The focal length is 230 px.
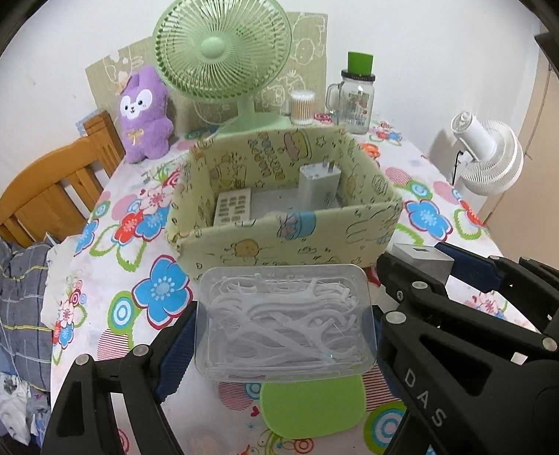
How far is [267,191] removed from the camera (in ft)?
1.05

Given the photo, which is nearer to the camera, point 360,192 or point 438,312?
point 438,312

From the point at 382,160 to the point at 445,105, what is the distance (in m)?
0.51

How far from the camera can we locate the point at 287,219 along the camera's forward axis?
16.3cm

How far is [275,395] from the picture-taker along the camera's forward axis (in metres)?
0.16

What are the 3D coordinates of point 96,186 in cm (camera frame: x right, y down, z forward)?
(-57.9, -14.1, 54.2)

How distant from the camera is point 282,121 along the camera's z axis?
47.3 centimetres

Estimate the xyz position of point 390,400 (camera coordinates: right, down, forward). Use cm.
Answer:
(10.4, 15.9, 14.8)

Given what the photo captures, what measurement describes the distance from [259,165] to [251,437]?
30.8 centimetres

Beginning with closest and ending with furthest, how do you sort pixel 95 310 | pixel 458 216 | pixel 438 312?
pixel 438 312 → pixel 95 310 → pixel 458 216

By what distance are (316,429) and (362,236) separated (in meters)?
0.18

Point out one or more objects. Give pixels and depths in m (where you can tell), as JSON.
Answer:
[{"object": "wooden chair", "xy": [54, 192]}, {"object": "yellow cartoon-print storage box", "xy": [280, 243], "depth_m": 0.175}, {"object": "white remote", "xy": [232, 206], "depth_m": 0.281}, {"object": "white plug adapter", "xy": [319, 186], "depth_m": 0.263}, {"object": "green desk fan", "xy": [222, 55], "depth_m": 0.249}, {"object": "charger", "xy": [422, 260], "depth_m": 0.110}]

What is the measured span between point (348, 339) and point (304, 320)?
0.03m

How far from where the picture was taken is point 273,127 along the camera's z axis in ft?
1.49

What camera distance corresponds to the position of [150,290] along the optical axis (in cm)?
23.9

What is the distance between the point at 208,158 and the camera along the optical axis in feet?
0.90

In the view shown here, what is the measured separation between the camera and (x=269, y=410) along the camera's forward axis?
0.15 m

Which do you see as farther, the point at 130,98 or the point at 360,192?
the point at 130,98
